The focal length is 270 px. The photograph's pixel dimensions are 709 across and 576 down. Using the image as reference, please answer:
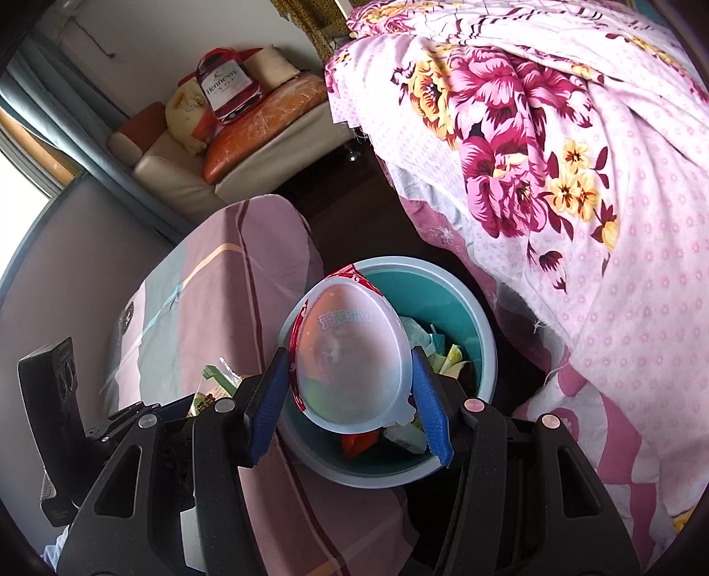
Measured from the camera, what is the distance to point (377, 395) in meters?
0.113

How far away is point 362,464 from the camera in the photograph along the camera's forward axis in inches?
8.99

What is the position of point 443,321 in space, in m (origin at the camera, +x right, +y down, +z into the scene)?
(0.120, 0.046, 0.336)

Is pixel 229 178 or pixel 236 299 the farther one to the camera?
pixel 229 178

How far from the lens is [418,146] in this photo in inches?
12.46

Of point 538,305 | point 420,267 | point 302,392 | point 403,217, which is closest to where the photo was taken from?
point 302,392

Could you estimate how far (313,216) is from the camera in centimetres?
115.4

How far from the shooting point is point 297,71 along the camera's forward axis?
3.385 feet

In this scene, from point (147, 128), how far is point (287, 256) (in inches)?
45.84

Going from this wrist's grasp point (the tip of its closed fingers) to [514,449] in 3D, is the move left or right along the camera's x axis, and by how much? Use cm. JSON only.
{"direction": "right", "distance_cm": 4.8}

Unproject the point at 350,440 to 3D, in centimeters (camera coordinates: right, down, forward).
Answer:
(0.0, 15.0, 23.5)

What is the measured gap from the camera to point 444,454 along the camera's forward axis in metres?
0.065

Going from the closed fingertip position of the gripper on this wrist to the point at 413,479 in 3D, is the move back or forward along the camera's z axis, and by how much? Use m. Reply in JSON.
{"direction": "forward", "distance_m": 0.046}

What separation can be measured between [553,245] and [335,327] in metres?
0.164

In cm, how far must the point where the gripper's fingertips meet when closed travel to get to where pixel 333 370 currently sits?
1.4

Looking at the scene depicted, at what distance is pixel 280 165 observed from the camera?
1.031m

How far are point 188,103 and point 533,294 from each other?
62.95 inches

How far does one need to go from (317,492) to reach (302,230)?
0.487 metres

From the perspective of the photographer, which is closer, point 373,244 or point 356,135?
point 373,244

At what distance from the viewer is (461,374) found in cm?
29.3

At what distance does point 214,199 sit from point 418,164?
99.8 cm

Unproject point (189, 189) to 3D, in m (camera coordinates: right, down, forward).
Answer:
(-0.682, -0.409, 0.957)

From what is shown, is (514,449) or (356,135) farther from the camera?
(356,135)

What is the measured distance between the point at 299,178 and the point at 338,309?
1.295m

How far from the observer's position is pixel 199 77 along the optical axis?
94.3 centimetres

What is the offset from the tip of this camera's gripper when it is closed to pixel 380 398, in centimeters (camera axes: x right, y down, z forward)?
(1.2, 1.3, -1.7)

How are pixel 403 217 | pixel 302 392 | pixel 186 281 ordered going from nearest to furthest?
pixel 302 392, pixel 186 281, pixel 403 217
